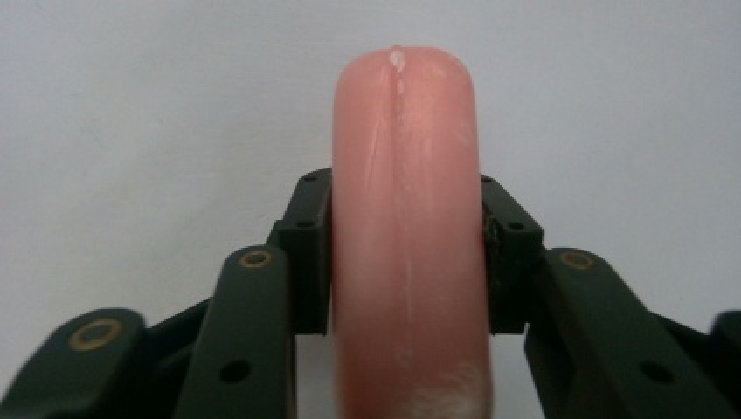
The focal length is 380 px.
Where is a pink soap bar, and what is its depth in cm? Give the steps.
Location: (409, 269)
Edge pixels: (333, 237), (482, 231)
Apparent size = sqrt((482 - 333)^2 + (237 - 231)^2) = 149 px
Physical size: about 3.1 cm
Depth = focal length * physical size / apparent size = 380 * 3.1 / 149 = 7.9 cm
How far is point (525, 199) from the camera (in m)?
0.128
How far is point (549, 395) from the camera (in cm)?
7.0
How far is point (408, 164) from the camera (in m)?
0.075
